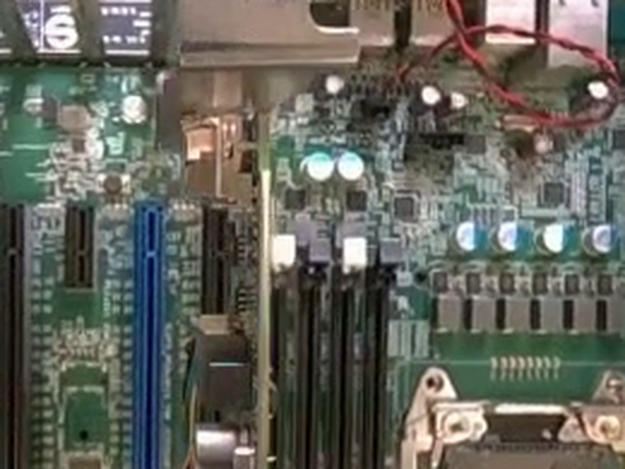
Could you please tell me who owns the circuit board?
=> Can't tell from the photo
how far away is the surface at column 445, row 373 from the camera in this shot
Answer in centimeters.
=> 29.7 cm
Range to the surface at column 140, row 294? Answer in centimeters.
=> 27.7 cm
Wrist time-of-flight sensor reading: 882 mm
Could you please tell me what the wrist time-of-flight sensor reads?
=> 882 mm
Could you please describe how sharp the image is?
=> The image is somewhat blurry, with fine details looking soft.
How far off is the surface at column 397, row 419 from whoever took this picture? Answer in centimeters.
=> 29.5 cm
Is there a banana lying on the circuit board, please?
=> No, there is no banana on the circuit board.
